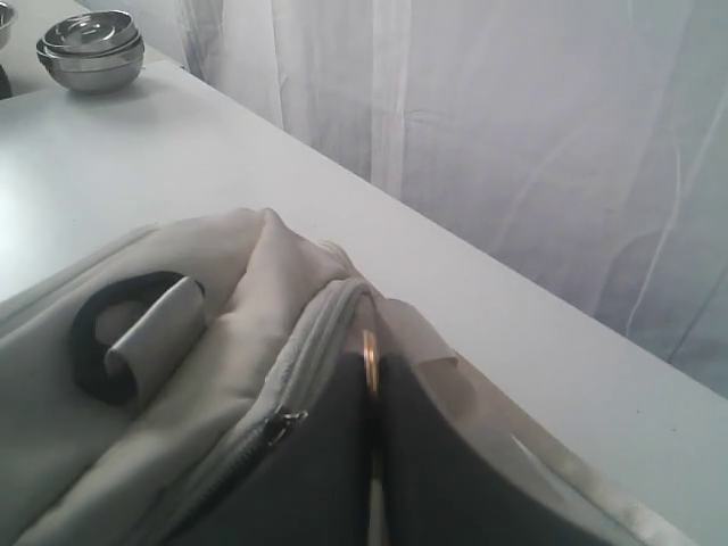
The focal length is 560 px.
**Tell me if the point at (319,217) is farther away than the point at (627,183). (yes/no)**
yes

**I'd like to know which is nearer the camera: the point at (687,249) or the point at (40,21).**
the point at (687,249)

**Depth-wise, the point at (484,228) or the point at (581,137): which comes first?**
the point at (581,137)

